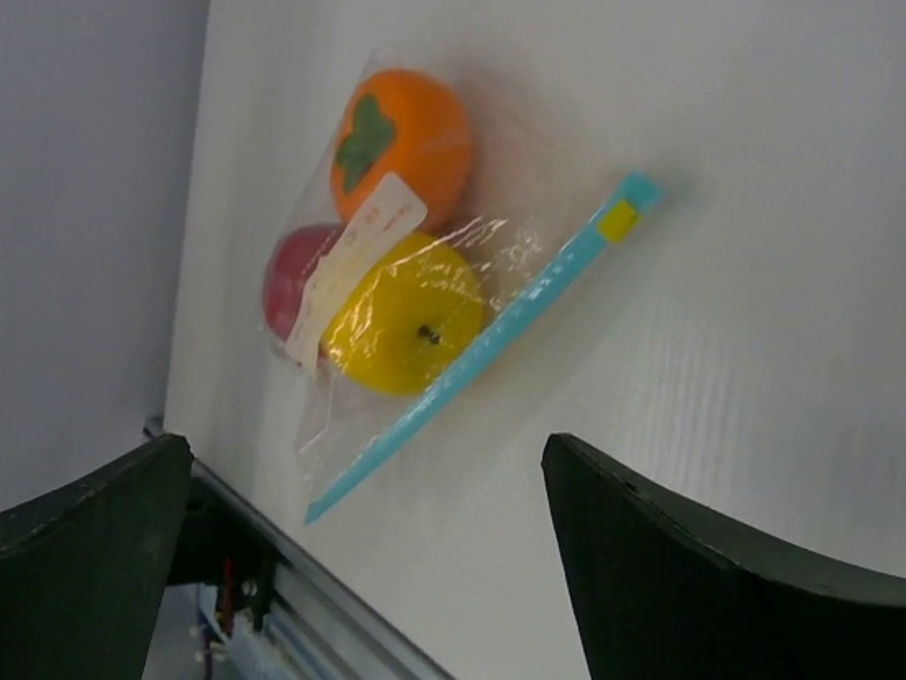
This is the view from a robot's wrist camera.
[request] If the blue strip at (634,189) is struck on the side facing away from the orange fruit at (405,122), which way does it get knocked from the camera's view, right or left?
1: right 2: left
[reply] 2
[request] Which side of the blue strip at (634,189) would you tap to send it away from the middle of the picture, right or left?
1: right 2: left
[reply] 2
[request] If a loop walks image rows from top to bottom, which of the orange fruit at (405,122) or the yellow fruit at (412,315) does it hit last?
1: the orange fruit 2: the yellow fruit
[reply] 2
